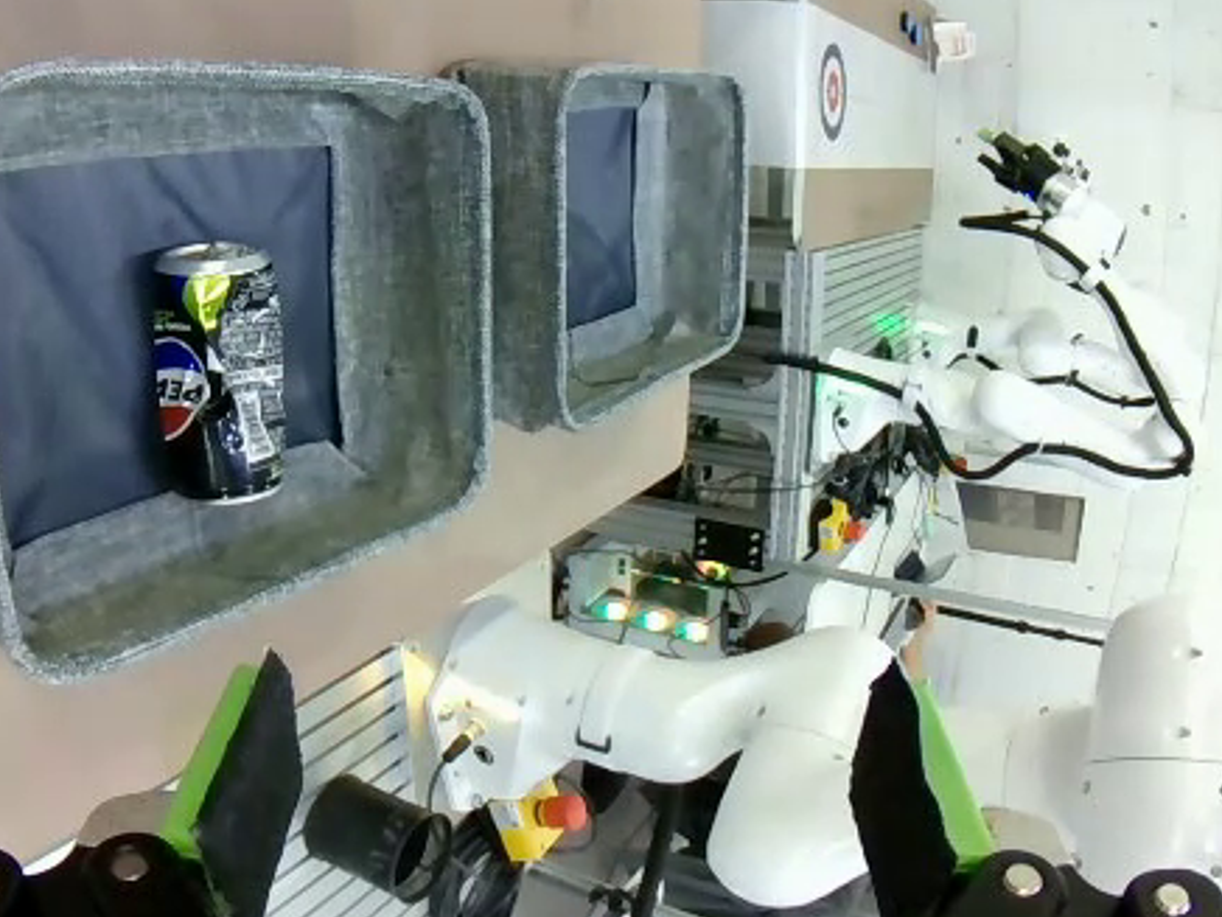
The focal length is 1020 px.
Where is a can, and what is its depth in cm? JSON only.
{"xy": [217, 371], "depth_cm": 43.2}
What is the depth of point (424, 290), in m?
0.542
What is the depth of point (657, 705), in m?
0.842
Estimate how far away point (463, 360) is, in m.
0.536
